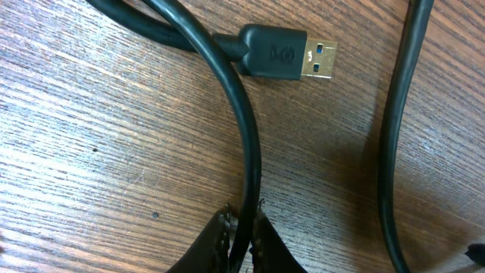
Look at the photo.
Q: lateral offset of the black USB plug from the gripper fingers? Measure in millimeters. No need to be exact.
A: 11 right
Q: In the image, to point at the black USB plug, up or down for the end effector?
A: up
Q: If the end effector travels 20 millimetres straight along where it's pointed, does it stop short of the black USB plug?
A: No
